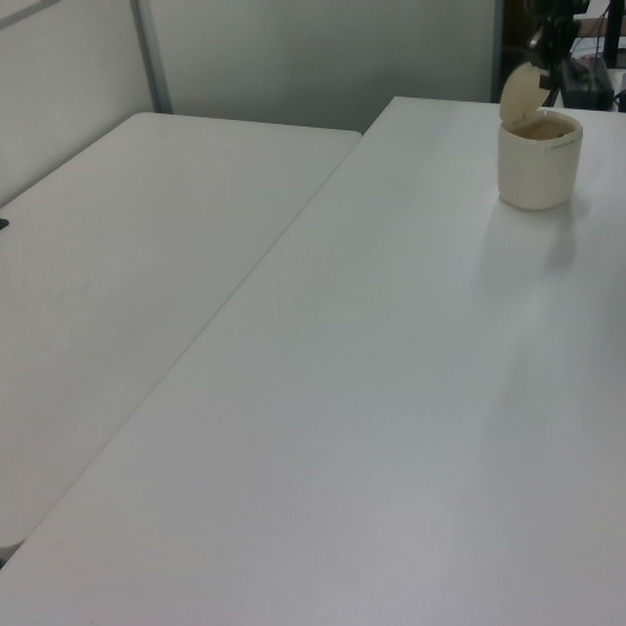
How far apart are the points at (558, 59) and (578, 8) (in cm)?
9.1
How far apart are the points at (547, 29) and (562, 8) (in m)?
0.036
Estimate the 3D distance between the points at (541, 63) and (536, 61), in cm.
0.8
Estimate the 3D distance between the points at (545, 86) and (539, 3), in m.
0.139
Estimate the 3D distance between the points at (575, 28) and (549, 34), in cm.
7.8
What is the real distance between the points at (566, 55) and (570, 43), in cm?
1.8
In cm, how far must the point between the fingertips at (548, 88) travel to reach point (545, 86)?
1.4
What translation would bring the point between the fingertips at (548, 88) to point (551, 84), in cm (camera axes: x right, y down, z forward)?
0.0, -0.2, -1.4
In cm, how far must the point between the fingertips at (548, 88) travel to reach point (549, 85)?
1.5
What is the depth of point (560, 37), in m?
1.197
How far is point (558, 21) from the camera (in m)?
1.192
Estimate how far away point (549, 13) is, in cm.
116.8
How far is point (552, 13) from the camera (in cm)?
116.6
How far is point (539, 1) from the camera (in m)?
1.170
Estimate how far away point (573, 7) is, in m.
1.160
